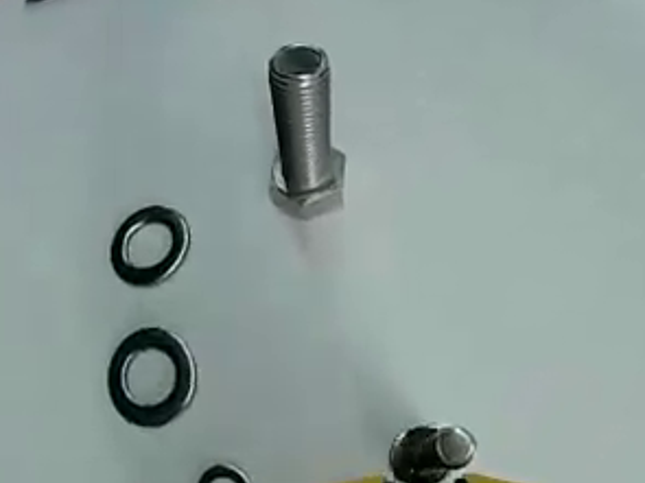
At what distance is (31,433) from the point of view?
0.145m

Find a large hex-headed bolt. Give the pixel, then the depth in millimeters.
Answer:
(305, 132), 152 millimeters

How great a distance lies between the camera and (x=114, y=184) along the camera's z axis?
199 millimetres

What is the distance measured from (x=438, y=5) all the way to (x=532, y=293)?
19.7 centimetres

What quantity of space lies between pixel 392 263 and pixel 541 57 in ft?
0.543

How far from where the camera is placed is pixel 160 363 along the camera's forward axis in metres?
0.157

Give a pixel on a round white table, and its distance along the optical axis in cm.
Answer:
(595, 149), 19.9 cm

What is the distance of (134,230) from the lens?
7.29 inches

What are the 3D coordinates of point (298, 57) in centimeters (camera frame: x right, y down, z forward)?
(-0.9, -5.6, 13.4)

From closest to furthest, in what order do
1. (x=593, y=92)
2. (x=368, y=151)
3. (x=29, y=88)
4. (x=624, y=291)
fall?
(x=624, y=291) < (x=368, y=151) < (x=593, y=92) < (x=29, y=88)

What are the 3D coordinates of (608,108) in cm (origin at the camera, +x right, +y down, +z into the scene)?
(15.5, -7.9, 21.4)

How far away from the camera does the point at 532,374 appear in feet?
0.484

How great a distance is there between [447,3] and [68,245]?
255 millimetres

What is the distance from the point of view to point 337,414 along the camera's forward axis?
14.6 centimetres

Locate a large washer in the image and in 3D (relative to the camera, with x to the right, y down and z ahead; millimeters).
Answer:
(149, 241), at (-72, -1, 182)

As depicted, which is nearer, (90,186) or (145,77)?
(90,186)

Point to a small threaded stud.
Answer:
[431, 455]

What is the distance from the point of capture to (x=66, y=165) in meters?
0.208

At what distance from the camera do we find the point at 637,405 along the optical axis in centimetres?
13.8

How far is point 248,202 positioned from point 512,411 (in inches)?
5.13

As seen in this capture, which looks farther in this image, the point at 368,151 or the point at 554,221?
the point at 368,151
